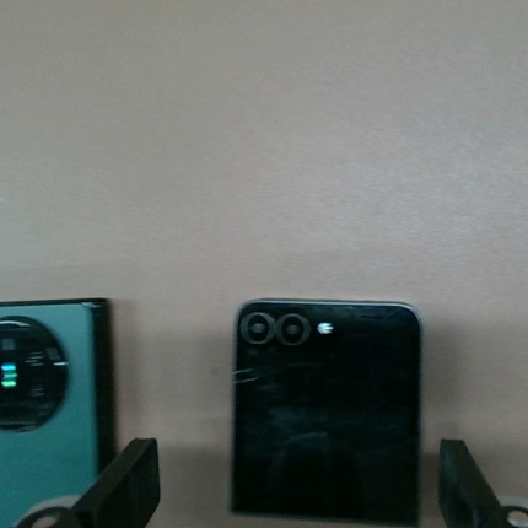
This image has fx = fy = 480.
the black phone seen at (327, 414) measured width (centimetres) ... 7
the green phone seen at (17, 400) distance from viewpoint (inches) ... 8
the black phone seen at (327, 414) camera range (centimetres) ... 18
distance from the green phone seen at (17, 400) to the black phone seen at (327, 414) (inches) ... 5
